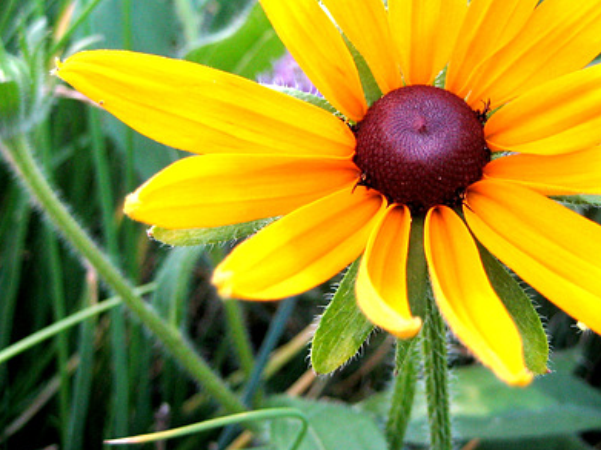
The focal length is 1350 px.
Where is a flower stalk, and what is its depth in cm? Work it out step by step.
Position in the image: (111, 274)
Endpoints: (0, 142), (234, 412)
Size in the image = sqrt((234 - 0)^2 + (412 - 142)^2) = 357 px
Actual size ≈ 5.5 cm
Distance from the camera = focal length * actual size / size in the image = 1350 * 5.5 / 357 = 20.8 cm
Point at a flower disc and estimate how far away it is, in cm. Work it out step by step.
Position in the image: (420, 146)
Endpoints: (357, 142), (489, 152)
Size in the image = sqrt((489 - 357)^2 + (152 - 142)^2) = 132 px
Actual size ≈ 1.8 cm
Distance from the camera = focal length * actual size / size in the image = 1350 * 1.8 / 132 = 18.4 cm
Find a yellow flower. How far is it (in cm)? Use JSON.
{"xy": [446, 128], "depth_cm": 18.0}
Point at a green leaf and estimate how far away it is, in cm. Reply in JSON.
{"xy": [517, 406], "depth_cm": 23.8}
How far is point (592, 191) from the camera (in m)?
0.168
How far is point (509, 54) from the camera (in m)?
0.183
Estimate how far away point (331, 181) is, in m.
0.178
